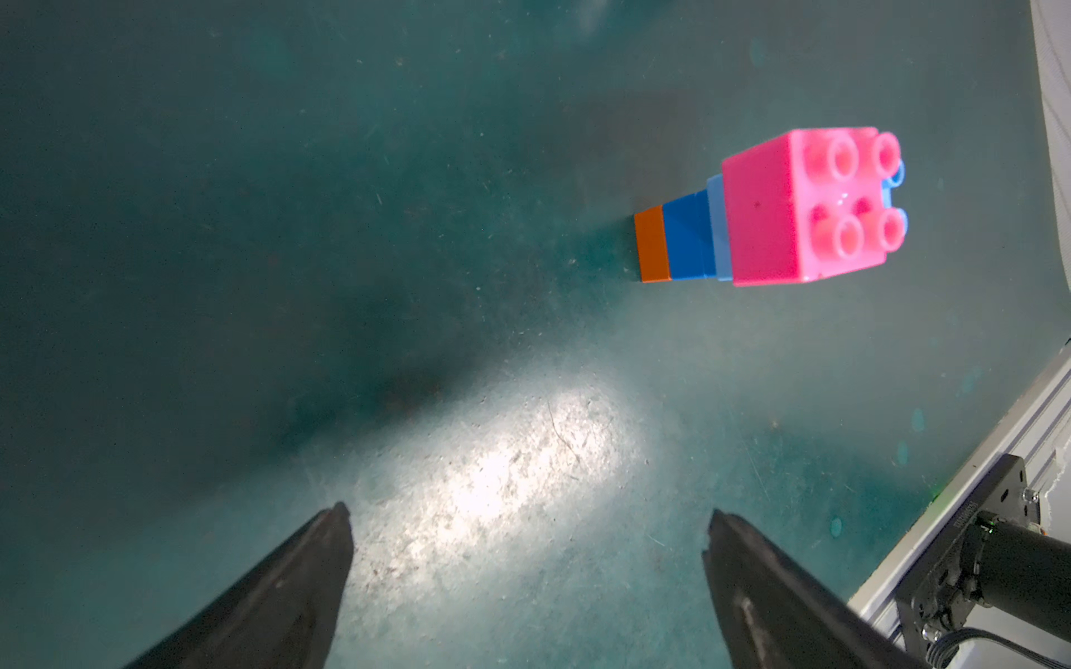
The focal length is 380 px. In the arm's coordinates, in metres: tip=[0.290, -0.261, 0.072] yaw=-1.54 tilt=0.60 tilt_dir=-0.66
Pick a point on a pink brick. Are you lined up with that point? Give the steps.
Pink brick: at (812, 228)
Spot straight below the gripper: (471, 458)
Error right in the image ~ 0.054 m
Error up in the image ~ 0.070 m
Image right, in the arm's axes = (cos(yaw), sin(yaw)) = (cos(-1.54), sin(-1.54)) = (0.031, -1.000)
Image up, in the arm's axes = (-sin(yaw), cos(yaw)) = (1.000, 0.031)
Move = error right * image right + error up * image up = 0.054 * (0.031, -1.000) + 0.070 * (1.000, 0.031) = (0.072, -0.052) m
Target = tip + move = (0.290, -0.261) + (0.072, -0.052) = (0.362, -0.313) m
Length of the move = sqrt(0.072**2 + (-0.052)**2) = 0.089 m
Lined up (within 0.02 m)? 0.089 >= 0.02, so no
